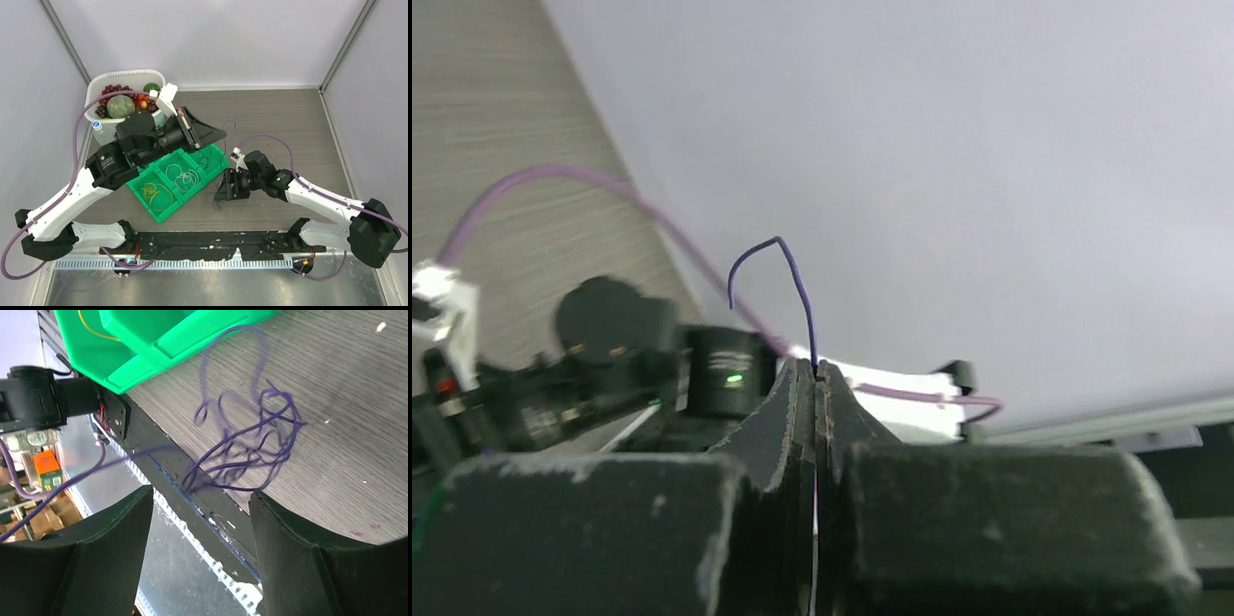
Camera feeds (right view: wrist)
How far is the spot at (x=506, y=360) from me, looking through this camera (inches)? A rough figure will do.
Roughly 21in from the viewpoint.

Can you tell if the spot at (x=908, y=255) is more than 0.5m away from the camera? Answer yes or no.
yes

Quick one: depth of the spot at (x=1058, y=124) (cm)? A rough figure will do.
59cm or so.

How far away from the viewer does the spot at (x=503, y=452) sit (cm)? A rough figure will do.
Estimated at 31cm.

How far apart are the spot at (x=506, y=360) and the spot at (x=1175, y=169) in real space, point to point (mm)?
~762mm

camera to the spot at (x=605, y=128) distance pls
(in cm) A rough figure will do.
The depth is 75cm.

